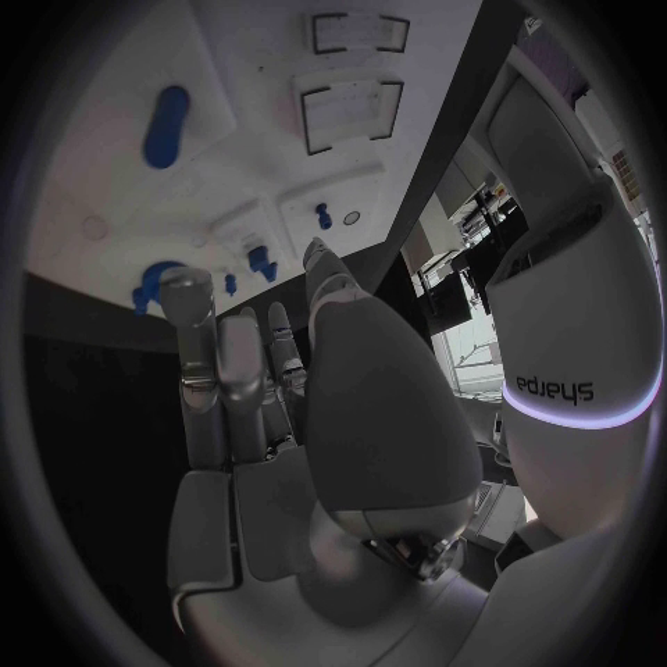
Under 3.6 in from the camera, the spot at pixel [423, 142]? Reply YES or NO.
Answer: NO.
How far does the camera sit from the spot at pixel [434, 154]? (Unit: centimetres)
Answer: About 16.0 cm.
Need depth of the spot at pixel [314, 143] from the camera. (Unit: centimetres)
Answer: About 10.0 cm.
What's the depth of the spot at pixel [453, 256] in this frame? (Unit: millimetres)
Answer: About 1501 mm.
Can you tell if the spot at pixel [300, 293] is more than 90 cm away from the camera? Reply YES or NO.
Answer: NO.
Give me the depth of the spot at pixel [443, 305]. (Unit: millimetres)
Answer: About 1466 mm.
